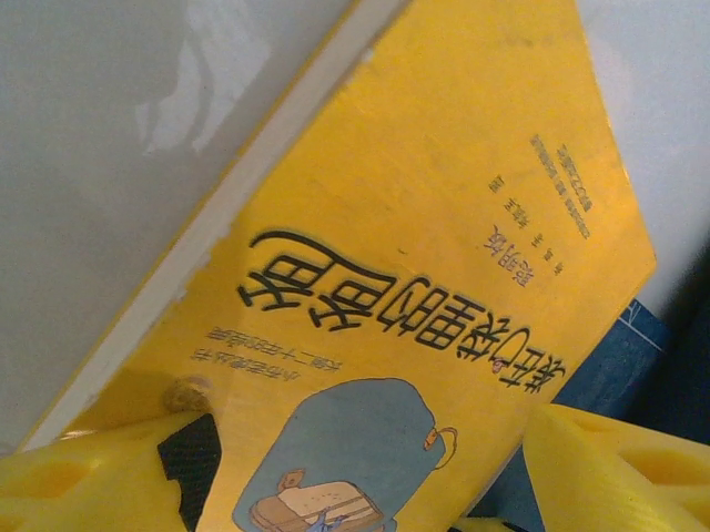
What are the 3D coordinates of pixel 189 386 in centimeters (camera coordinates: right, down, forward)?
(-3.1, 2.2, 8.0)

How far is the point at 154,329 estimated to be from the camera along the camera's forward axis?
72 millimetres

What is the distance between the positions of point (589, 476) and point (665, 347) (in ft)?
0.549

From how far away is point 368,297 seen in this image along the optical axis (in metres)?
0.091

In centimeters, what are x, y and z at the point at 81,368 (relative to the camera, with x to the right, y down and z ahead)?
(-5.0, 1.9, 8.0)

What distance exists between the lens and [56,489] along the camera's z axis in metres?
0.063

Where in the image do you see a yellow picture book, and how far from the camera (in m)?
(422,222), 0.089 m

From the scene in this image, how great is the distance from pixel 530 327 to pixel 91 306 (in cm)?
11.0

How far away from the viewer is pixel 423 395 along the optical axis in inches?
4.49

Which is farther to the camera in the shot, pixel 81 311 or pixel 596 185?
pixel 596 185

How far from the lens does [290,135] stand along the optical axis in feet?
0.232

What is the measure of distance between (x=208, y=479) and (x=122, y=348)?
0.117ft

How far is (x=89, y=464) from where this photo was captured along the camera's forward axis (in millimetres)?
69

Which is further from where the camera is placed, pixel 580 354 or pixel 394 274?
pixel 580 354

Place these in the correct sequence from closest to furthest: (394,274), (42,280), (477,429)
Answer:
(42,280)
(394,274)
(477,429)

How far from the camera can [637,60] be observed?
11.9cm

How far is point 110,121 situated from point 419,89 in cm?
5.1

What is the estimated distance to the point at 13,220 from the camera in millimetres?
66
